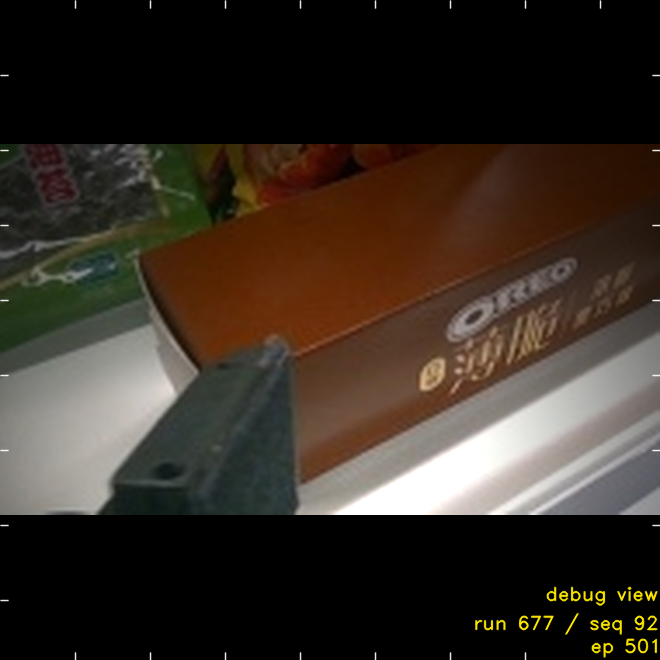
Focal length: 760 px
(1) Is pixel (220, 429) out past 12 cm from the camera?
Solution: Nope.
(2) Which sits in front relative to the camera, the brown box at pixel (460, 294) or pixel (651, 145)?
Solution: It's the brown box at pixel (460, 294).
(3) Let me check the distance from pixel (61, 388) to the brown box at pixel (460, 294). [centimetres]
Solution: Roughly 12.2 cm.
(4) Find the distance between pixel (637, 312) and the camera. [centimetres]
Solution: The depth is 23.6 cm.
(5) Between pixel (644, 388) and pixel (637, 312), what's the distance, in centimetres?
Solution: I'd say 3.1 cm.
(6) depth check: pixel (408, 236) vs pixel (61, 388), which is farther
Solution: Looks like pixel (61, 388).
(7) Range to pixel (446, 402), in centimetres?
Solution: Pixel (446, 402) sits about 20.8 cm away.
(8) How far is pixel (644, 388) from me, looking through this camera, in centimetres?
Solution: Roughly 21.6 cm from the viewpoint.
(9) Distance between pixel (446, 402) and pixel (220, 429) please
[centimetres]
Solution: Around 13.4 cm.
